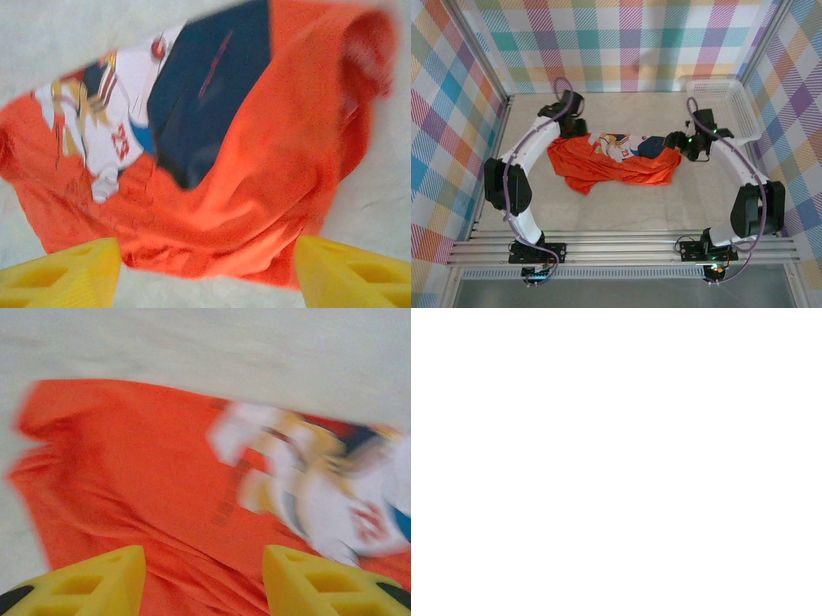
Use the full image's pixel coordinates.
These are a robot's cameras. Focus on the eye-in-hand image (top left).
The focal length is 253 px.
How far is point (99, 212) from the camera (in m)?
0.299
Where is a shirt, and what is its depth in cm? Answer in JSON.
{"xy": [282, 161], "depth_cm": 17.2}
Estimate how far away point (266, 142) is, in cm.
17.1
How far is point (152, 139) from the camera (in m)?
0.254
